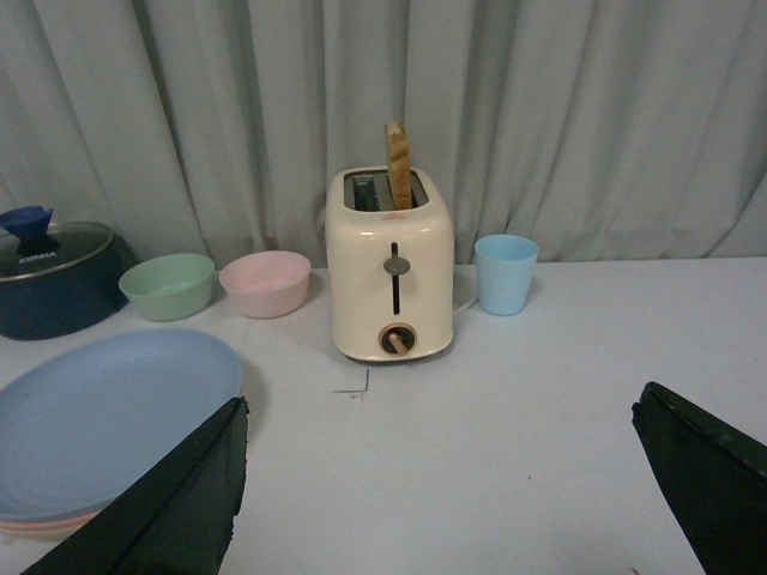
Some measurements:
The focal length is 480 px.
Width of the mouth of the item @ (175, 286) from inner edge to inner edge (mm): 113
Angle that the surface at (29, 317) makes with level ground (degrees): 84
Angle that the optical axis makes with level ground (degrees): 29
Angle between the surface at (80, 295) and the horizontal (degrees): 86
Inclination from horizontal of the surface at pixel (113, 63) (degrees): 84
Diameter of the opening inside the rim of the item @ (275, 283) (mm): 112
